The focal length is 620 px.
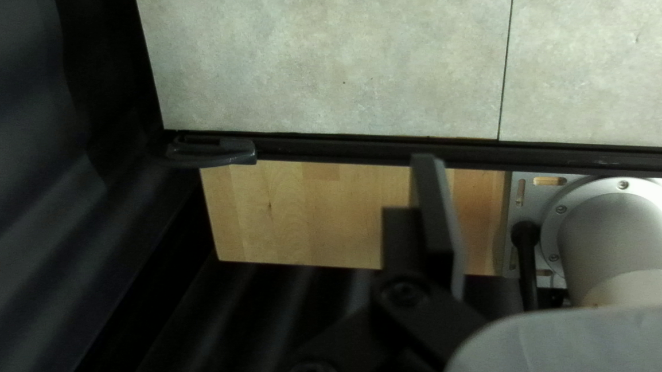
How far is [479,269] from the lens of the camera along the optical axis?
0.601 m

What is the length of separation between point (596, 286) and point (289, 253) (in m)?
0.307

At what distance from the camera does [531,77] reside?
491 millimetres

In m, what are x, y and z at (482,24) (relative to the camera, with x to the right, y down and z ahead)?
(0.118, -0.125, 0.476)

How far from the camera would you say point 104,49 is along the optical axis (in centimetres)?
73.7

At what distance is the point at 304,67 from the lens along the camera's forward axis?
0.520 meters

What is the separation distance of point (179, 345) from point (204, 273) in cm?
15.7

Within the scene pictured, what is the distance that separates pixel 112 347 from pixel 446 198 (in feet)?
2.771

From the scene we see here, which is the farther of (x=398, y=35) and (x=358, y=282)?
(x=358, y=282)

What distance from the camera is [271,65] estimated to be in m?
0.523

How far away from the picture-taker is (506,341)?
0.077 metres

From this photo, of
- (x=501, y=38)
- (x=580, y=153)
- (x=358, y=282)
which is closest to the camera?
(x=501, y=38)

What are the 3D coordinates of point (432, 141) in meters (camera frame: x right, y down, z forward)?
(0.089, -0.039, 0.536)

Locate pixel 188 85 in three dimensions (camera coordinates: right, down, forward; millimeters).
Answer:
(-125, -89, 549)

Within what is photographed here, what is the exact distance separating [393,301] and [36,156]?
637 mm

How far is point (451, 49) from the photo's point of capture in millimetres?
490

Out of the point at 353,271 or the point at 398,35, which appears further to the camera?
the point at 353,271

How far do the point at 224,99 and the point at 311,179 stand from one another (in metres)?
0.110

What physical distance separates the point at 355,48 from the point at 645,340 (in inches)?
17.67

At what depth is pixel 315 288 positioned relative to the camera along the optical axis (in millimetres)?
920

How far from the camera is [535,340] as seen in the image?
0.249ft

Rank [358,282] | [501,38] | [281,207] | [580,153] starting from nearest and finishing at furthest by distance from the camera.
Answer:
[501,38] → [580,153] → [281,207] → [358,282]

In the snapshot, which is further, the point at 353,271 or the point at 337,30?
the point at 353,271
